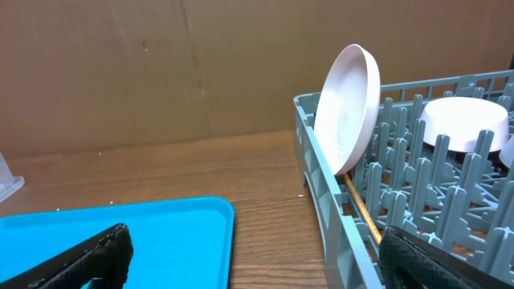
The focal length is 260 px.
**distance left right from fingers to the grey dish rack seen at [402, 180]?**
Right by 20.9 cm

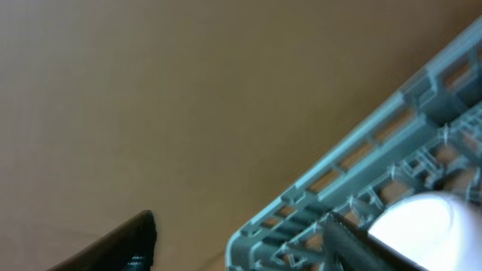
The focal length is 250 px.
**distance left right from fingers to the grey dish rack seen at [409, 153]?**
Right by 20.1 cm

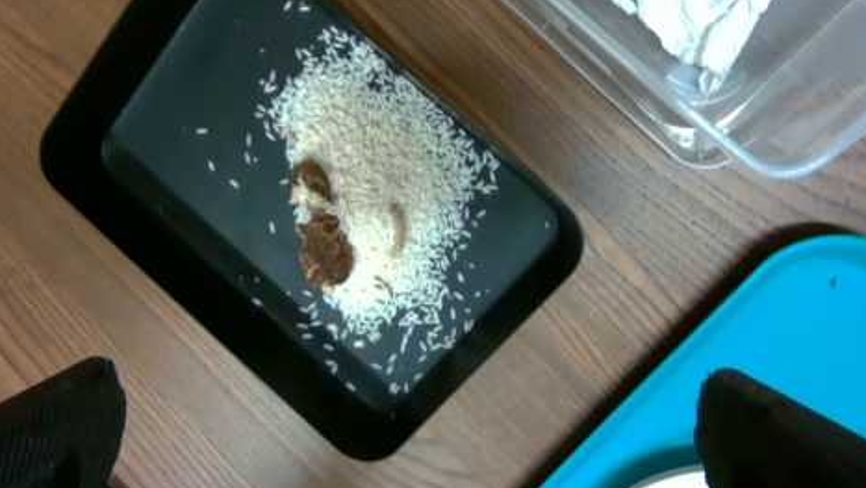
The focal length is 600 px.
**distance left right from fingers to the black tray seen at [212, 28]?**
Left by 11.9 cm

